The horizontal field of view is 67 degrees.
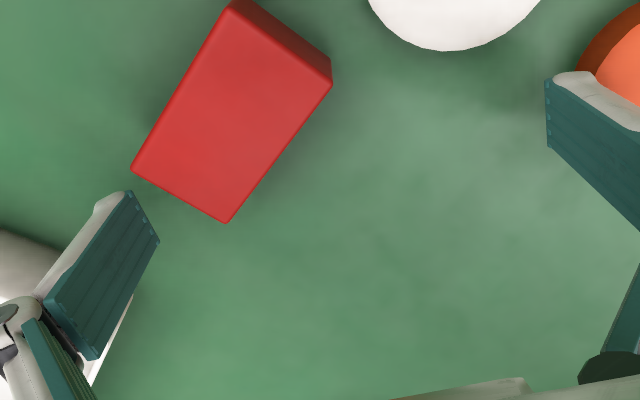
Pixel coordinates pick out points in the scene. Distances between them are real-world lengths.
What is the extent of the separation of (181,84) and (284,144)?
0.036 m

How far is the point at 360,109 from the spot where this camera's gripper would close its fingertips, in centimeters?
2.4

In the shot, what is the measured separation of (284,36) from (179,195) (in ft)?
0.206

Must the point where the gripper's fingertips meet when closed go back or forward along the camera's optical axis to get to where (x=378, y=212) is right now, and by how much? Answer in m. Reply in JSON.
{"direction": "forward", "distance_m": 0.030}

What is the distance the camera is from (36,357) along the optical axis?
0.353 ft

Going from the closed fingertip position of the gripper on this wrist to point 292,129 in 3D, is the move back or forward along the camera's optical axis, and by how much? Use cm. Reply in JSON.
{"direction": "back", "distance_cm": 2.0}

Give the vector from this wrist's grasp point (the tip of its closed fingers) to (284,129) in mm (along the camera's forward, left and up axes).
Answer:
(-20, 16, 10)

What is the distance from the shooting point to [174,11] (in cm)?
16.1

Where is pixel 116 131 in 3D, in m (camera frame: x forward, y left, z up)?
(0.182, 0.076, 0.026)

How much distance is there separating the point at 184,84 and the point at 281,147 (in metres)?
0.035

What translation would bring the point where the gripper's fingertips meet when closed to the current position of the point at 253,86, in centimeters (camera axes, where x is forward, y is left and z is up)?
(-2.7, 2.5, 2.2)

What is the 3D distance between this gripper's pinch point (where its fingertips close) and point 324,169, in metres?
0.019

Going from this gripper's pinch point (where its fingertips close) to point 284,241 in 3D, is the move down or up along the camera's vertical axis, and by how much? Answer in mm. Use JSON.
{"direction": "down", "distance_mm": 30}

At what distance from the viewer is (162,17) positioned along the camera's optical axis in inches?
6.37

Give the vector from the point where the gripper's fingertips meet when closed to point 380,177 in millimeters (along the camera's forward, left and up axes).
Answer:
(21, -19, -3)

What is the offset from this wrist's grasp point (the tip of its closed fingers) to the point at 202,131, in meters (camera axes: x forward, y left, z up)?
(-0.019, 0.042, 0.010)

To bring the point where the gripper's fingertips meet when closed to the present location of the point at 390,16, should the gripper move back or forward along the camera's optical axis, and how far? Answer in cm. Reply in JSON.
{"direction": "back", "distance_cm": 2.4}

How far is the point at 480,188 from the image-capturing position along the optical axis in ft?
0.643

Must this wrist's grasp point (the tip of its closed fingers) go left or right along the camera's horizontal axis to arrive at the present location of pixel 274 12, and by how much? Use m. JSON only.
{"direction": "left", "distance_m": 0.020}

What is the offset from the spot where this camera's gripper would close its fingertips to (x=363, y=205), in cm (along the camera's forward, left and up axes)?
(2.8, -1.3, -1.4)
